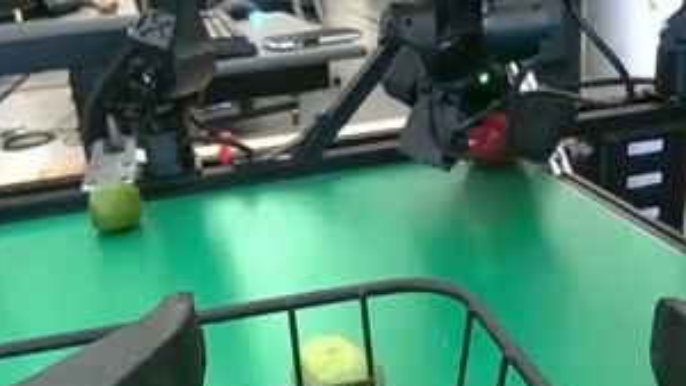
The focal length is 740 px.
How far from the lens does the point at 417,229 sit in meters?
0.63

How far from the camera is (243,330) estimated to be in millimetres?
492

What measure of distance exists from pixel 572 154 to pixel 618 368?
0.48m

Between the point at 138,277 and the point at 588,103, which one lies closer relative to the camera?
the point at 138,277

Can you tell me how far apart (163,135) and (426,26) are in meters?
0.30

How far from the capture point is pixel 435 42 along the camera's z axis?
58.1 cm

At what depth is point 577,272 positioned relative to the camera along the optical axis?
1.729ft

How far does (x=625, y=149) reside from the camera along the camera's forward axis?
85.9 cm

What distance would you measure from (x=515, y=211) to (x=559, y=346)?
226mm

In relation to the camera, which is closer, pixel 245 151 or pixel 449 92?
pixel 449 92

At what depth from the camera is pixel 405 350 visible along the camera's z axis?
45.3 cm

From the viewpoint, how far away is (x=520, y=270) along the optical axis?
54.1 centimetres

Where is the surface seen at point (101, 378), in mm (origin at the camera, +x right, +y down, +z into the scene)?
(-25, 20, 79)

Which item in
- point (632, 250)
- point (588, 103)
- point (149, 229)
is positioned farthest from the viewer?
point (588, 103)

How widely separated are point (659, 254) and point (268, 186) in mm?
393

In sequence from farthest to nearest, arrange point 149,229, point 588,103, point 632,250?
point 588,103 > point 149,229 > point 632,250

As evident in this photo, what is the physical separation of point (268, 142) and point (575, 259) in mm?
411

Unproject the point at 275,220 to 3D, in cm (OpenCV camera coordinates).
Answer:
(-6.2, 2.5, 68.8)

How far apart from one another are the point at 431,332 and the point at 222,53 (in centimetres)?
84.9

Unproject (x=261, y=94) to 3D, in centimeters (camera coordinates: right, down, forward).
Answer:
(-13.2, -16.1, 122.3)

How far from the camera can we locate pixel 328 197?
0.73m

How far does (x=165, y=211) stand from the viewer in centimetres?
73.6
